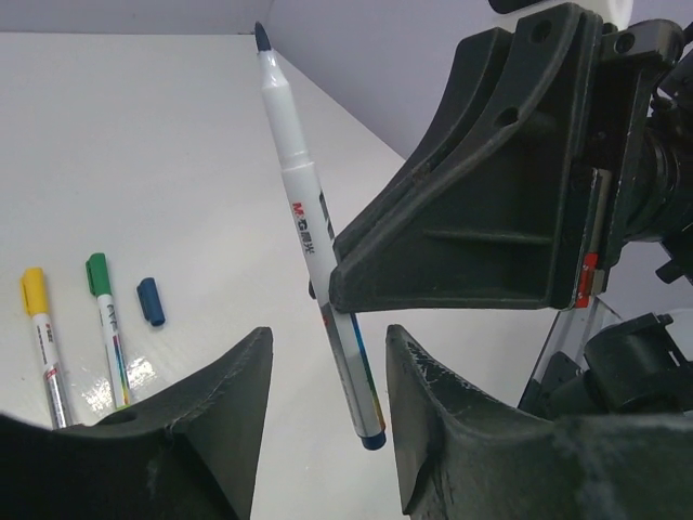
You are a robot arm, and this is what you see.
estimated depth of the surface at [2, 255] (cm) = 31.4
depth of the surface at [527, 291] (cm) = 15.1
depth reading for the surface at [556, 75] (cm) = 14.1
distance from camera to the surface at [157, 281] (cm) = 35.8
line length the surface at [179, 376] to the surface at [527, 291] (cm) = 26.3
the surface at [157, 281] to the surface at [556, 75] straight line (cm) = 33.0
